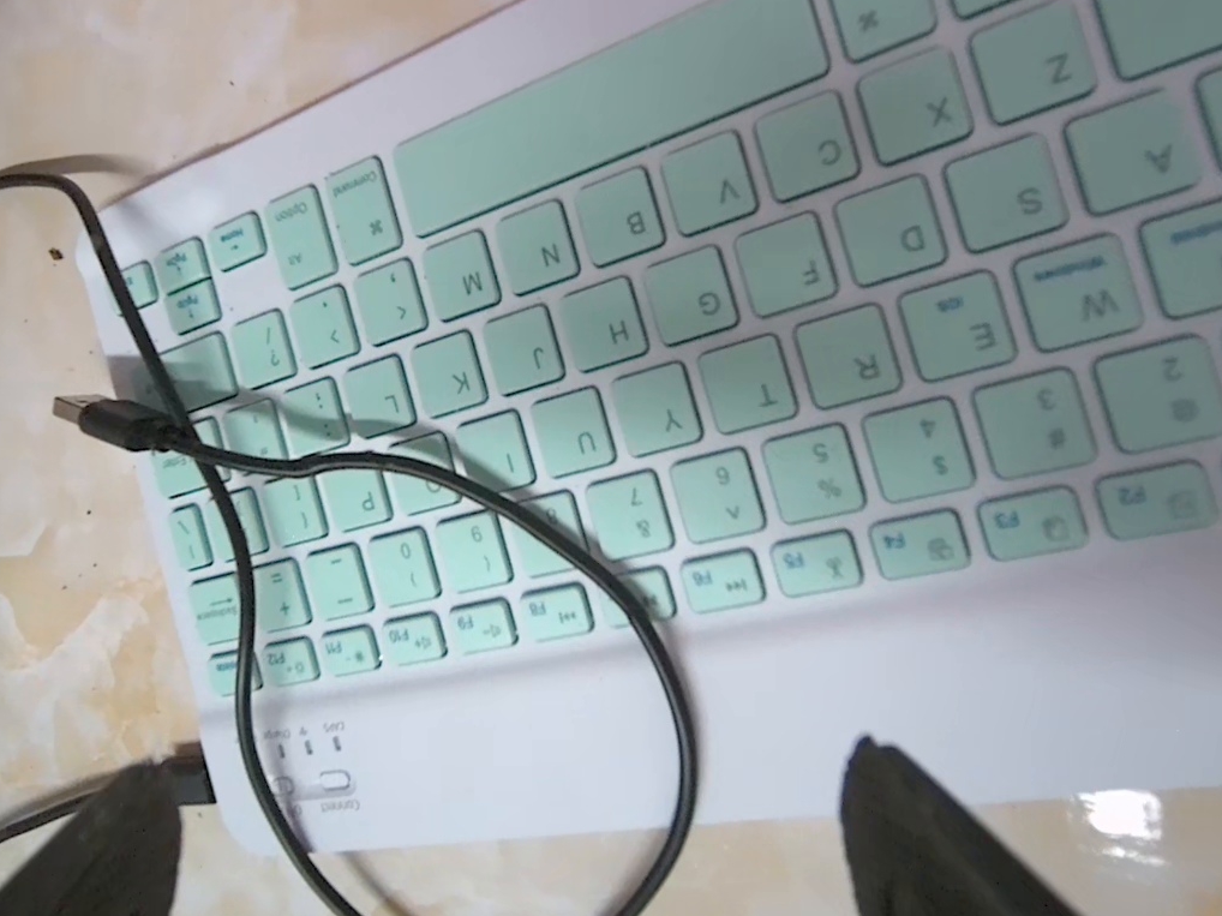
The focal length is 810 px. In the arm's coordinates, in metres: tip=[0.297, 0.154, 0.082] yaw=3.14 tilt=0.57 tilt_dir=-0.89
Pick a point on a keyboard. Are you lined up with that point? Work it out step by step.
Keyboard: at (935, 250)
Spot straight below the gripper: (638, 613)
Offset right in the picture ≈ 0.050 m
Offset up in the picture ≈ 0.065 m
Picture right, in the arm's axes = (cos(yaw), sin(yaw)) = (cos(3.14), sin(3.14)) = (-1.000, 0.002)
Picture up, in the arm's axes = (-sin(yaw), cos(yaw)) = (-0.002, -1.000)
Move = offset right * picture right + offset up * picture up = 0.050 * (-1.000, 0.002) + 0.065 * (-0.002, -1.000) = (-0.050, -0.065) m
Goal = tip + move = (0.297, 0.154) + (-0.050, -0.065) = (0.247, 0.089) m
Length of the move = sqrt((-0.050)^2 + (-0.065)^2) = 0.082 m
Lined up (within 0.02 m)? 0.082 >= 0.02, so no
